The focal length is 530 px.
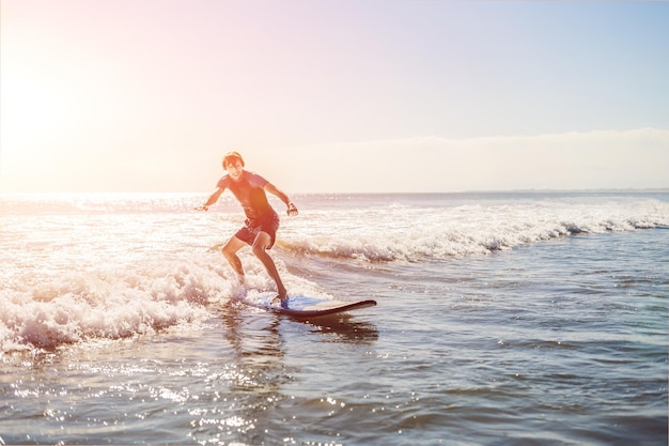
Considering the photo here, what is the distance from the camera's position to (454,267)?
15102mm

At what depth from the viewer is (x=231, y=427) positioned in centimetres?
431

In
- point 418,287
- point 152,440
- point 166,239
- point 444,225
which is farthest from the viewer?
point 444,225

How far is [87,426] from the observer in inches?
172

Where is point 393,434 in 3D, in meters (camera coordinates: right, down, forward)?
(0.47, 1.66, 4.15)

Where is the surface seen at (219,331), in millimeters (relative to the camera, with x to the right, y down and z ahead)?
(-1733, 1628, 7965)

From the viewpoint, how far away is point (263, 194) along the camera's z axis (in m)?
9.72

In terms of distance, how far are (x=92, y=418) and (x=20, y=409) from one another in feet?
2.54

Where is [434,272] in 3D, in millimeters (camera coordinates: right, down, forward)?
(2692, 1324, 14227)

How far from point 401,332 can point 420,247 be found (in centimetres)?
1157

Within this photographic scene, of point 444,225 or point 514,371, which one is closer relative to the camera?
point 514,371

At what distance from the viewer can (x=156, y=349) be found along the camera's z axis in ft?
22.3

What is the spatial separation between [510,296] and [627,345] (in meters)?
3.64

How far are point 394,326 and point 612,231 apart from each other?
2340 centimetres

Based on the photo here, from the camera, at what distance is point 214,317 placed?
9.01m

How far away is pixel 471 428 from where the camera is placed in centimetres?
425

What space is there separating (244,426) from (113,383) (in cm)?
186

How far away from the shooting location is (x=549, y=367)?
5.73m

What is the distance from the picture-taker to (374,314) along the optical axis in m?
8.84

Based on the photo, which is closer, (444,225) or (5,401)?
(5,401)

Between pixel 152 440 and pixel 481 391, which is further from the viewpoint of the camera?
pixel 481 391

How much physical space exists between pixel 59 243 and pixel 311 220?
1521 cm

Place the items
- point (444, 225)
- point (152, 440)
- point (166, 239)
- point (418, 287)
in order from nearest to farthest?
1. point (152, 440)
2. point (418, 287)
3. point (166, 239)
4. point (444, 225)
